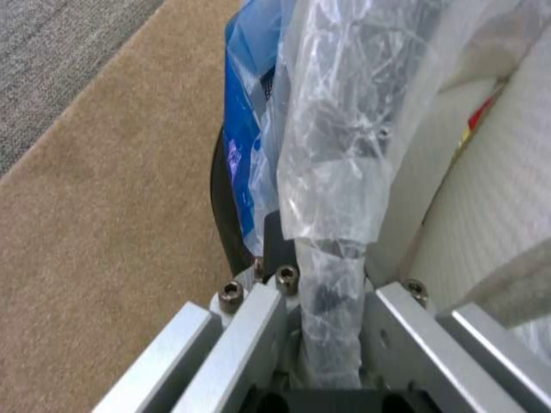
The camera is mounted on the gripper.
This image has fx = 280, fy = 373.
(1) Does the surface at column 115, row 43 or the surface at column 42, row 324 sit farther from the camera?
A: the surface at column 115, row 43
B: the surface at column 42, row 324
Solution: A
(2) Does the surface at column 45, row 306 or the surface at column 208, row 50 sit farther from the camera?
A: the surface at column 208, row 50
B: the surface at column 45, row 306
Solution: A
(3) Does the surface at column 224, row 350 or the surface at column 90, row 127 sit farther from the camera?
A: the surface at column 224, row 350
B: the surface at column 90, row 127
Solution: B
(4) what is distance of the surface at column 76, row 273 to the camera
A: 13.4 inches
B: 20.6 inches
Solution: A
